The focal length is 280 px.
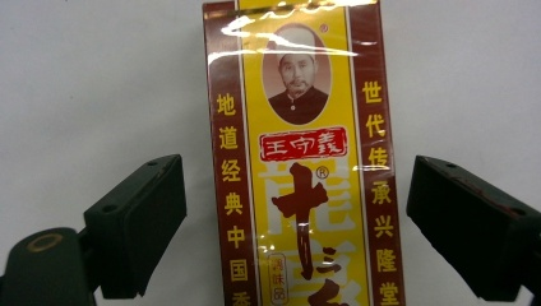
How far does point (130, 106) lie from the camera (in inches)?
4.59

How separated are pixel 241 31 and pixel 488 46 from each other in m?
0.10

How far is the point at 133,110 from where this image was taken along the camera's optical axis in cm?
11.6

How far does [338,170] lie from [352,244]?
0.02 m

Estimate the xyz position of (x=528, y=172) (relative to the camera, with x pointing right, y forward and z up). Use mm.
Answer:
(104, 110, -8)

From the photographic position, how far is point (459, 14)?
111 millimetres

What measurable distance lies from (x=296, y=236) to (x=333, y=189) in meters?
0.02

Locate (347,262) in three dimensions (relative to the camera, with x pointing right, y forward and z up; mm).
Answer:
(25, 87, -35)

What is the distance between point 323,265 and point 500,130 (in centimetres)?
9.1

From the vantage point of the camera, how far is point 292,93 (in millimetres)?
89

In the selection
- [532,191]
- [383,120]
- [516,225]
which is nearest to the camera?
[516,225]

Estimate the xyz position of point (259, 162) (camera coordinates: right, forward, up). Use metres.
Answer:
(-0.003, 0.089, -0.003)

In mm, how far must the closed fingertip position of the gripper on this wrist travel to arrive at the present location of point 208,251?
50

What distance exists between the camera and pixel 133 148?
116mm

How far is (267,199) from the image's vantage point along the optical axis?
8.9 cm

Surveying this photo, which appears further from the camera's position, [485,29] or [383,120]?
[485,29]

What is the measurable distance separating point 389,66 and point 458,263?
7.6cm

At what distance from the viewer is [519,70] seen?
0.11m

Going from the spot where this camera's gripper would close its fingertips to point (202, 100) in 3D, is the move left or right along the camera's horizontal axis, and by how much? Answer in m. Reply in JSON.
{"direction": "left", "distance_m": 0.039}

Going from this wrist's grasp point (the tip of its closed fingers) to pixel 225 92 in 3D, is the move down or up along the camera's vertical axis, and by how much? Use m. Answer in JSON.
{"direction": "up", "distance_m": 0.026}

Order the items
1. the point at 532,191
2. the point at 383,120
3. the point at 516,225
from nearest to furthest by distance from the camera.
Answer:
the point at 516,225
the point at 383,120
the point at 532,191

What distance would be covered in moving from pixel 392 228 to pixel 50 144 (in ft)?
0.46

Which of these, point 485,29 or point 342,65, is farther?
point 485,29

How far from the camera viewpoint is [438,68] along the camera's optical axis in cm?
11.1

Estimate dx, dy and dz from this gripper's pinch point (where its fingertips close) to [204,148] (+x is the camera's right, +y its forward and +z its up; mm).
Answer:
(-37, 2, 8)

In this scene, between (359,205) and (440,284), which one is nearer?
(359,205)

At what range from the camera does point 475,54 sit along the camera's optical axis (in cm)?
11.0
